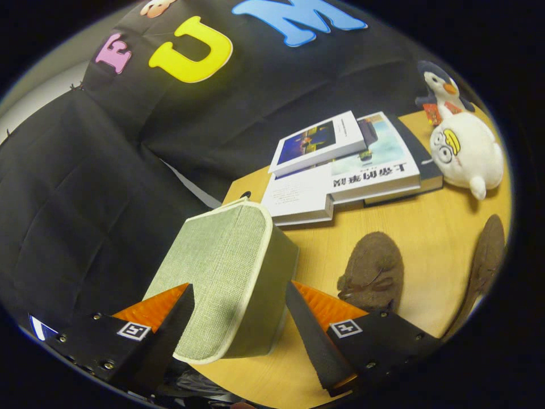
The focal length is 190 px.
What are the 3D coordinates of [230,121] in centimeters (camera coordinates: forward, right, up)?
(62.1, -14.5, 35.6)

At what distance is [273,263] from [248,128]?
0.554m

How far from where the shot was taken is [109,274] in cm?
52.7

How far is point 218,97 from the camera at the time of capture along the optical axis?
1.775 ft

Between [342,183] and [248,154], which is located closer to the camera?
[342,183]

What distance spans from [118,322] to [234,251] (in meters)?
0.181

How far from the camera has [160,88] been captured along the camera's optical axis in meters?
0.518

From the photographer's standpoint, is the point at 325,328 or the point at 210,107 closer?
the point at 325,328

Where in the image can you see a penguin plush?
(440, 91)

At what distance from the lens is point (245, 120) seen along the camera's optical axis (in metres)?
0.604

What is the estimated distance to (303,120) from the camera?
1.822ft

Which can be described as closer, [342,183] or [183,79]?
[342,183]

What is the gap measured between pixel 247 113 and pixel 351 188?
48.8 centimetres

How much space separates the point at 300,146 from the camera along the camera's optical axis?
1.435 feet

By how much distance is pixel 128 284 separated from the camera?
23.21 inches

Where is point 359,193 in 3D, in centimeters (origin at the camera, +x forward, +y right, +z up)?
(29.6, 15.0, 2.1)

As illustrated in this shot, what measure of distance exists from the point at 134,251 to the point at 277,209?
2.406ft

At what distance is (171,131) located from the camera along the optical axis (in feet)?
2.281

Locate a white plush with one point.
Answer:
(465,153)
